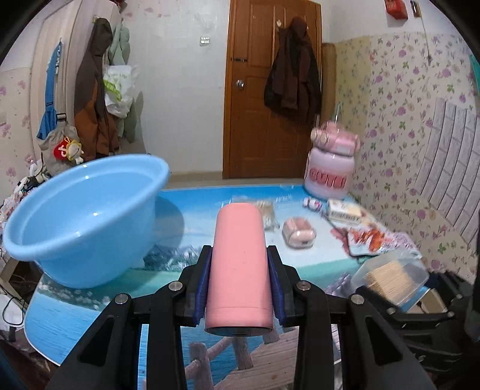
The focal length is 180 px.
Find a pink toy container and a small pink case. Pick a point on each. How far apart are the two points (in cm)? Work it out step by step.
Pink toy container: pixel (239, 298), depth: about 7.9 cm
Small pink case: pixel (299, 235), depth: about 21.9 cm
Gap in the image plane: about 7.5 cm
Depth gap = 21.9 - 7.9 = 14.0 cm
Total distance = sqrt(gap in the image plane^2 + depth gap^2) = sqrt(7.5^2 + 14.0^2) = 15.9 cm
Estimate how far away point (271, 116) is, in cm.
148.6
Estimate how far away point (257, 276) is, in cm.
9.0
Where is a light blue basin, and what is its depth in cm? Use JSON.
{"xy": [105, 196], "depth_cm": 25.3}
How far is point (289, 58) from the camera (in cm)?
110.0
